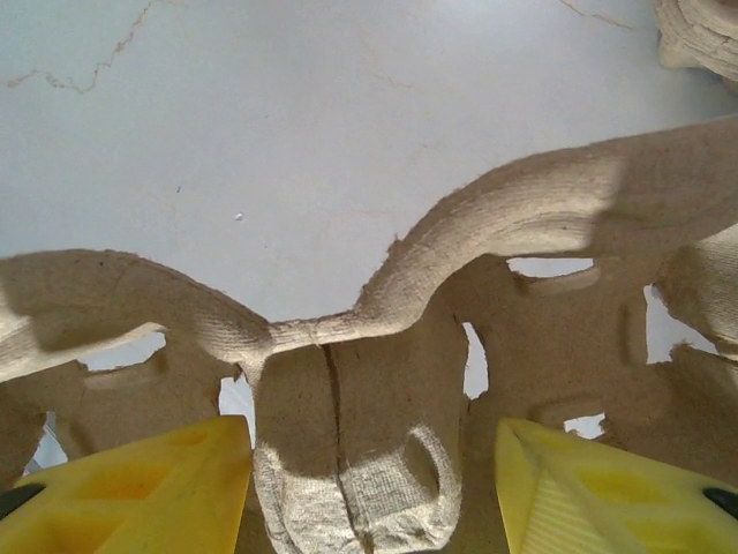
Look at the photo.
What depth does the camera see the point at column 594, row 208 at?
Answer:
about 0.069 meters
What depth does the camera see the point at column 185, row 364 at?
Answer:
about 0.104 meters
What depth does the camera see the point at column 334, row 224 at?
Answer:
about 0.292 meters
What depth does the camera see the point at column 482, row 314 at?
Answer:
about 0.105 meters
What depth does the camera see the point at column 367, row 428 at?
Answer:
about 0.079 meters
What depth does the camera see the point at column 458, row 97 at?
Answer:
about 0.292 meters
